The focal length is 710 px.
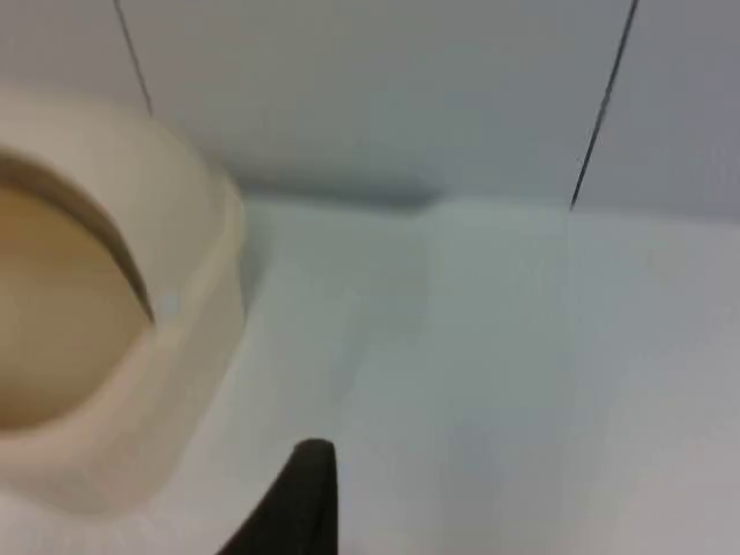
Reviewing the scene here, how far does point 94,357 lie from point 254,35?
0.282 m

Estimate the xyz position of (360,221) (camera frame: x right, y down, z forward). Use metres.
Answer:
(-0.009, -0.052, 0.662)

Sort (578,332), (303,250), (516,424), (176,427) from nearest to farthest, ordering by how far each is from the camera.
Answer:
(176,427)
(516,424)
(578,332)
(303,250)

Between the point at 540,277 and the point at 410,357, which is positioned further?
the point at 540,277

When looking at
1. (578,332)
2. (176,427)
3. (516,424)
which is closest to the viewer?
(176,427)

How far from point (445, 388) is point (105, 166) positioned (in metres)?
0.293

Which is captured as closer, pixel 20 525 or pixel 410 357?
pixel 20 525

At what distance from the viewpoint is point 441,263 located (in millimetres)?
628

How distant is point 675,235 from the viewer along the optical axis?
650mm

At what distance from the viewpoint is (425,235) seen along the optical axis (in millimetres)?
650

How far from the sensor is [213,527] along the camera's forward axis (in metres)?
0.476

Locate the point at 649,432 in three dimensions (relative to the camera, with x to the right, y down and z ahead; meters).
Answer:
(0.204, 0.113, 0.519)

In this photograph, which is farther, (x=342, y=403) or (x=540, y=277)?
(x=540, y=277)

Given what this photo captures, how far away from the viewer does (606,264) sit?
2.056ft

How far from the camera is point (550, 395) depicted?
1.771 feet

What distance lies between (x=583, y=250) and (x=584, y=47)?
0.180 metres

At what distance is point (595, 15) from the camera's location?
1.708 feet

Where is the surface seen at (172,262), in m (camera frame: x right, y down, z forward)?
(-0.117, -0.009, 0.422)

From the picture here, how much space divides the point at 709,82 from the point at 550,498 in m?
0.337

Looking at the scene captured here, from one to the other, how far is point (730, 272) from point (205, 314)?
0.448 m

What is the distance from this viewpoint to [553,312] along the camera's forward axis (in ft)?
1.943

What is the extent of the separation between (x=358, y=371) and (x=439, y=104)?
23.6 cm

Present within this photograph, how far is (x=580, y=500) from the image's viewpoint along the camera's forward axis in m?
0.485
